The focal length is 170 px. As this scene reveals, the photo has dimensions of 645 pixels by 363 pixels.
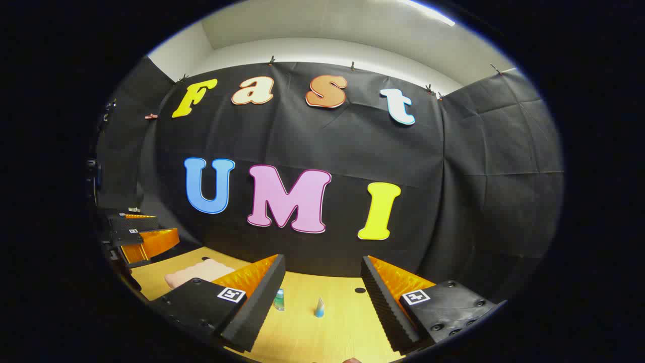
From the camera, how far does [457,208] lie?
56.8cm

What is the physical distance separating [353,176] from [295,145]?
0.949 ft

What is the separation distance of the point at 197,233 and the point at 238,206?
1.285ft

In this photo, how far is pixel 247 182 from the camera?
653 millimetres

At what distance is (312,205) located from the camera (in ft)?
2.163

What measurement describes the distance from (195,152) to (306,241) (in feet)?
2.454

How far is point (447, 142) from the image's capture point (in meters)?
0.666

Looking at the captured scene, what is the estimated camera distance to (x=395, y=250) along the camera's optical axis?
675 mm

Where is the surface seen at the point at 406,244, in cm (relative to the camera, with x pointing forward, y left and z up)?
(67.3, -40.9, -32.8)

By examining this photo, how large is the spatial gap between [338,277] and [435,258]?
0.528 m

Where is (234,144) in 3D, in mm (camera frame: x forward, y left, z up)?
(647, 421, 219)

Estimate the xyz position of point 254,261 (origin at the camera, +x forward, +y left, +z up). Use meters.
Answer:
(0.703, 0.370, -0.452)

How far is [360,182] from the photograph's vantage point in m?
0.663

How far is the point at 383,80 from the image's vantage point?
693 mm

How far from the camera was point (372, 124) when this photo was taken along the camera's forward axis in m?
0.666

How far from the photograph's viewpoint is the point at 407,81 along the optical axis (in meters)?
0.704

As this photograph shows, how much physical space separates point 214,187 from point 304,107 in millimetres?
602

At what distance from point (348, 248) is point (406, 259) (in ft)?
1.114
